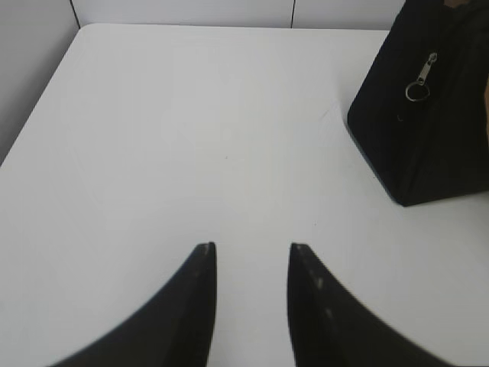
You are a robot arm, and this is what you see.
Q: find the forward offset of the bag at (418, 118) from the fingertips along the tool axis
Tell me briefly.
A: Something like 273 millimetres.
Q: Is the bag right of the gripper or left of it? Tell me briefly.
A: It's right for the bag.
